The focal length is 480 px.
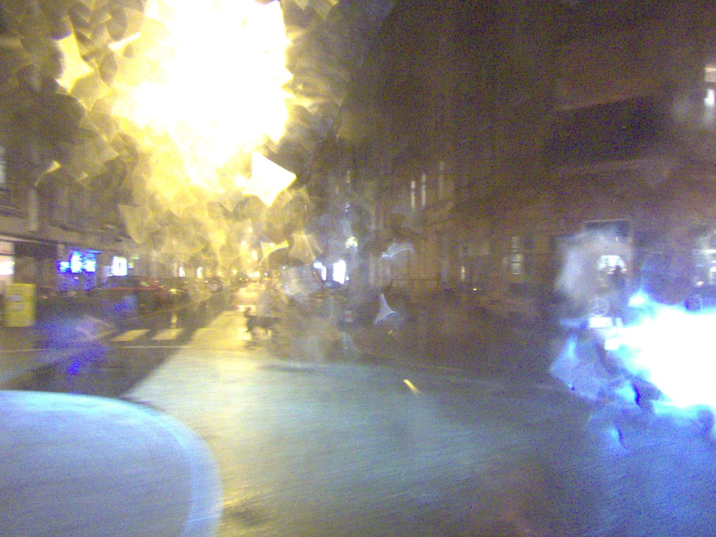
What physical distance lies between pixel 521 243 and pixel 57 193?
24608 millimetres

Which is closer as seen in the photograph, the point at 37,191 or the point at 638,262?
the point at 638,262

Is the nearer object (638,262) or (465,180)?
(638,262)

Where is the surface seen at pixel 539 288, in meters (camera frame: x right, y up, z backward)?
(5.36, -0.58, -14.22)

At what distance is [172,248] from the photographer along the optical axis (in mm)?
58691

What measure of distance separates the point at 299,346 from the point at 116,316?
9.92 metres

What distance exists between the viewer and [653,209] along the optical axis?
13263 millimetres

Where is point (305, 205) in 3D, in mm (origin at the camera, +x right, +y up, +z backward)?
(-4778, 5413, -42796)

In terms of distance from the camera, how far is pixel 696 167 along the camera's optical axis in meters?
13.3

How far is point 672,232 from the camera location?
1318 centimetres

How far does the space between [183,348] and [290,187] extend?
34.9 metres

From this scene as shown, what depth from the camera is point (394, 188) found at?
31888 millimetres

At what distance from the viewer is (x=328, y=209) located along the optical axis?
62174mm

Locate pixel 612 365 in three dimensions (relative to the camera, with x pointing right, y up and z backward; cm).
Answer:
(365, -133, -688)

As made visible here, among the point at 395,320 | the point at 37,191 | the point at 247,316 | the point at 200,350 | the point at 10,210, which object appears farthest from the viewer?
the point at 37,191

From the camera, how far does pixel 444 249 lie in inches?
922

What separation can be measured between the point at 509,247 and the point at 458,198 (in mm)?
5137

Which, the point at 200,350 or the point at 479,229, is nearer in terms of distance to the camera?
the point at 200,350

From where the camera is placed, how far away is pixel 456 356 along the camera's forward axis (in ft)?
30.6

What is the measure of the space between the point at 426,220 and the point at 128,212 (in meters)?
28.4

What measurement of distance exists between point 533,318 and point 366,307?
5.57 m

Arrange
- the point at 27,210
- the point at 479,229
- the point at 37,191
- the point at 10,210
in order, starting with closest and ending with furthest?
1. the point at 479,229
2. the point at 10,210
3. the point at 27,210
4. the point at 37,191

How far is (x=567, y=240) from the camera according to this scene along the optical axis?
1447cm
